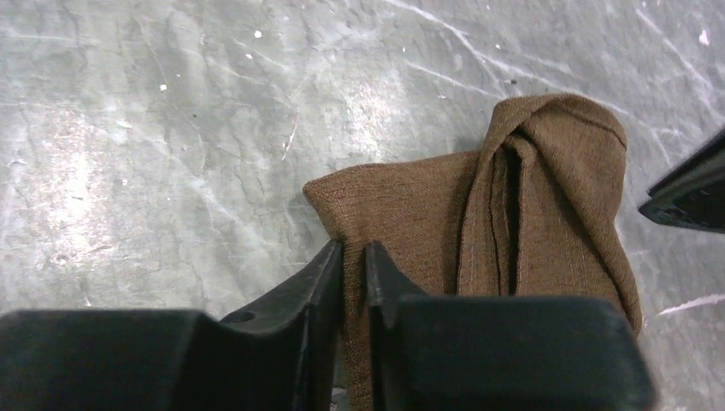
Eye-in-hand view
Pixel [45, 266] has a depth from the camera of 121 mm.
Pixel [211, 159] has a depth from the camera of 144 mm.
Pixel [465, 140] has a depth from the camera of 184 mm.
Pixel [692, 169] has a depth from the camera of 151 mm.
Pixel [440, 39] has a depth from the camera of 188 mm.
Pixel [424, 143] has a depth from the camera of 176 mm.
